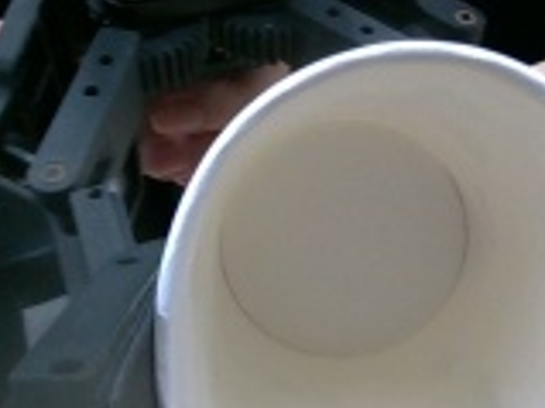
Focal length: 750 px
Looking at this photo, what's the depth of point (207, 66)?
0.201 meters.
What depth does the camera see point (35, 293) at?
0.413 meters.
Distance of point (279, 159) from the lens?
0.142 meters.
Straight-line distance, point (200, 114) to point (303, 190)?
0.086 meters.
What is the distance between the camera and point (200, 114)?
0.222 meters.
